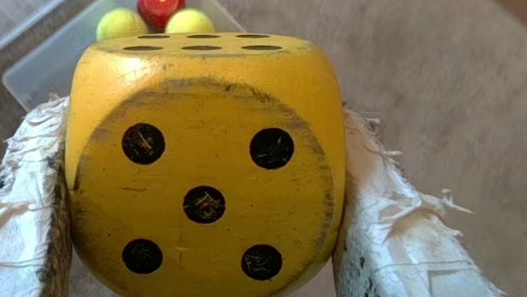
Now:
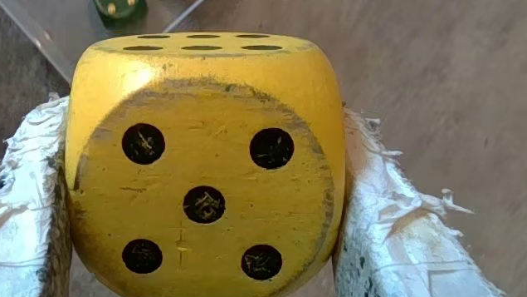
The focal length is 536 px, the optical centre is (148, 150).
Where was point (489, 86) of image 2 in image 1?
[438, 181]
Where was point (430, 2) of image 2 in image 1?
[378, 112]
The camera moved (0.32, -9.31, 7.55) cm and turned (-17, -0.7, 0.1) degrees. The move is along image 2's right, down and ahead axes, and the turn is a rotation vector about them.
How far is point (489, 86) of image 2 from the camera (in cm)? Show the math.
Match in image 1: (438, 181)
Lens distortion: small
Without the rotation = (438, 181) rotated by (17, 0.7, -0.1) degrees = (455, 19)
Disparity in y = 19 - 86 = -67 px
Pixels from centre = 19 - 150 = -131 px
Depth = (focal length * move down - pixels from centre * move ahead) / disparity = (536 * (-9.31) - (-131) * 7.55) / (-67) = (-4990.16 - (-989.05)) / (-67) = -4001.11 / (-67) = 59.7 cm
